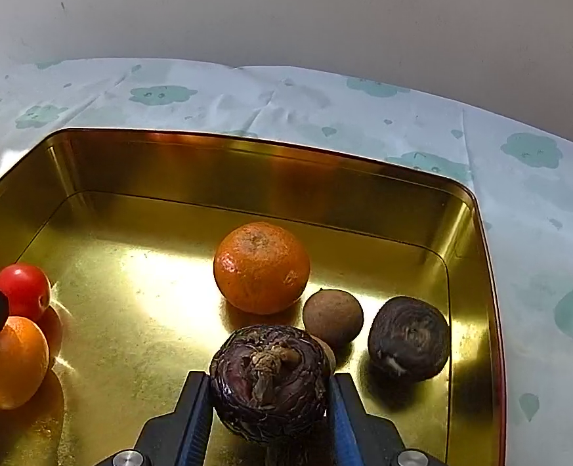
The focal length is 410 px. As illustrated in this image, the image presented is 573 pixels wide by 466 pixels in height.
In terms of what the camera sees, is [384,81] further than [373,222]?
Yes

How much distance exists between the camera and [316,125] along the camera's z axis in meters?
0.311

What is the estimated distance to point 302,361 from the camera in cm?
10.9

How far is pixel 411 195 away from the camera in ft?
0.630

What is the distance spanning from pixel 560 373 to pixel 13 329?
0.829ft

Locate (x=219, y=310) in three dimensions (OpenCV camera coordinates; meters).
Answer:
(-0.031, 0.035, 0.181)

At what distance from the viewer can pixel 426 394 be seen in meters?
0.154

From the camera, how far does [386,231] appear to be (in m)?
0.212

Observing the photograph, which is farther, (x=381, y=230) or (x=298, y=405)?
(x=381, y=230)

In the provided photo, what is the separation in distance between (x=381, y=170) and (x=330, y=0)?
36.1cm

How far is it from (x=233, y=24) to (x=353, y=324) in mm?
475

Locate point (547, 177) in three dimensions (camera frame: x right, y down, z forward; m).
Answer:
(0.217, -0.052, 0.286)

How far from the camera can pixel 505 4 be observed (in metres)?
0.370

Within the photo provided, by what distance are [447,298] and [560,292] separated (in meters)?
0.082

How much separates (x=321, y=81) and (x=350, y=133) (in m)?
0.093

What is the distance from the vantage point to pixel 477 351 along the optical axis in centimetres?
13.4

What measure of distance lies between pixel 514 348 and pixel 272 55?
18.35 inches

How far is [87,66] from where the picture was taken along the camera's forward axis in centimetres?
41.7

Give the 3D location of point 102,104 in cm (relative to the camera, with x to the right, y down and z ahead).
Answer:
(-17.2, -12.7, 34.4)

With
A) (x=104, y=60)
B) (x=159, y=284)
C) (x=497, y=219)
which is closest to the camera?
(x=159, y=284)

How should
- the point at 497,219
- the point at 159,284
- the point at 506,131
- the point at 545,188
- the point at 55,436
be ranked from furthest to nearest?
the point at 506,131 > the point at 545,188 > the point at 497,219 > the point at 159,284 > the point at 55,436

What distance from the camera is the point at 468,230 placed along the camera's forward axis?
0.558ft
